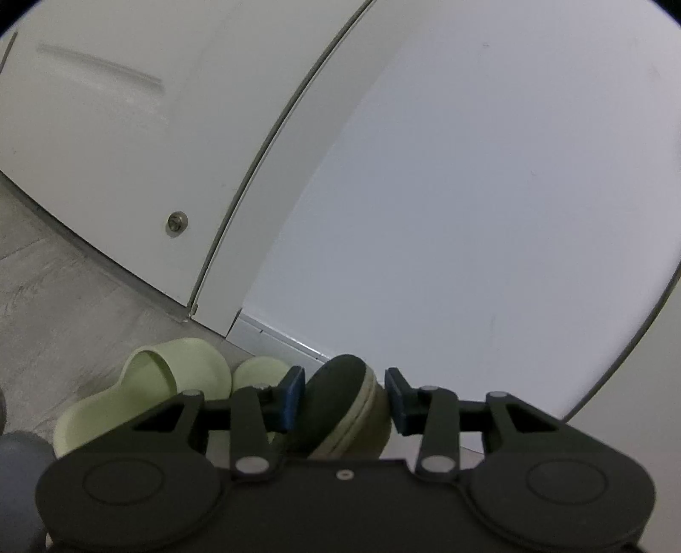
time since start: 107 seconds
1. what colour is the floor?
light grey
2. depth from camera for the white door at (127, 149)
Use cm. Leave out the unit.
35.3
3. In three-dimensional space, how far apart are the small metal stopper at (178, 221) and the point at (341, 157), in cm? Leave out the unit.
24.7
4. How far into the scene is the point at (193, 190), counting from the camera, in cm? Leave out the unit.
38.6
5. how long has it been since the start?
it's been 107 seconds since the start.
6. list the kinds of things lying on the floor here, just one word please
footwear
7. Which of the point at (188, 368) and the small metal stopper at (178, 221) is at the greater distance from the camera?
small metal stopper at (178, 221)
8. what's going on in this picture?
a black gripper is down near some shoes on a grey floor, in front of a white door and white panels.
